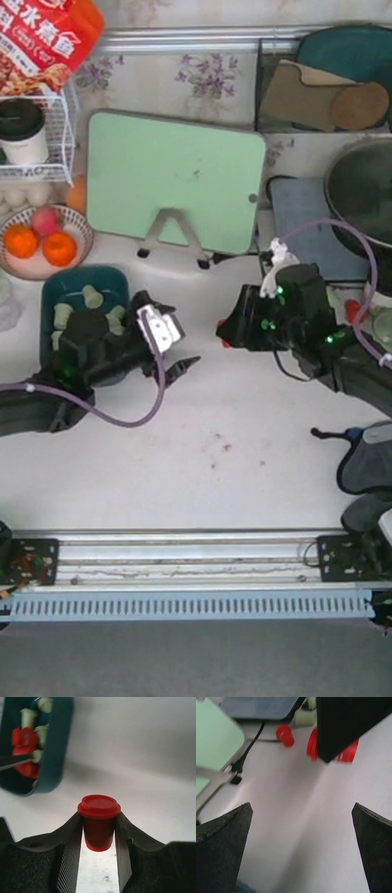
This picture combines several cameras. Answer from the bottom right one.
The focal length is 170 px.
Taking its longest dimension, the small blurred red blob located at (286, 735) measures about 2.0 inches.
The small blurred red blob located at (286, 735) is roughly 1.3 inches across.
